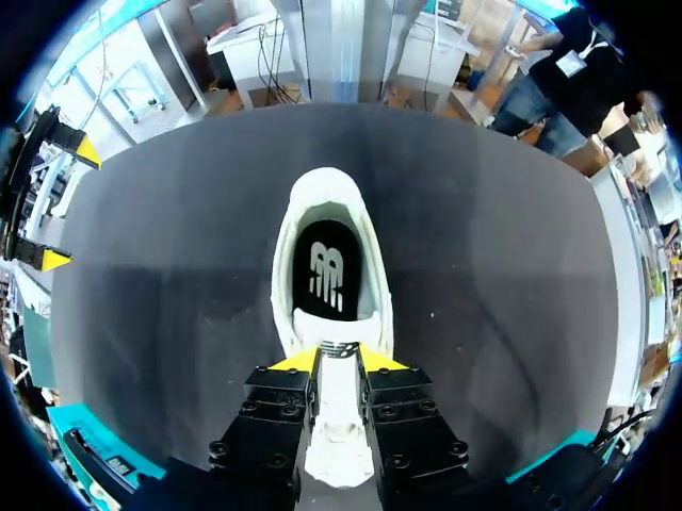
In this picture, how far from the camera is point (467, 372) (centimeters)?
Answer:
21.3 centimeters
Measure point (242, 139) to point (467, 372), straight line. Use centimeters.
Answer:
45.6 centimeters
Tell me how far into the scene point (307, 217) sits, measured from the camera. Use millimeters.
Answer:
152 millimeters
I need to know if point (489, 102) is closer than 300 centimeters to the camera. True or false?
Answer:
true
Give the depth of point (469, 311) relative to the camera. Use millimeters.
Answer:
233 millimeters
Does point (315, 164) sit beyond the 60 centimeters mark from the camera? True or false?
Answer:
false
